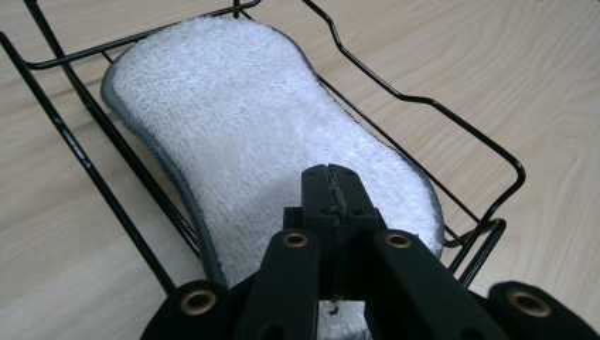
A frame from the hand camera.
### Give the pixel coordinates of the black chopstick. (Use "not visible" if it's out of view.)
not visible

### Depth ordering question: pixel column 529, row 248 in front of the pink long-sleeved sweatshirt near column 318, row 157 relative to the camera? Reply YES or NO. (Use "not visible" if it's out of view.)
not visible

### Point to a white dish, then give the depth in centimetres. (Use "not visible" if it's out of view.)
not visible

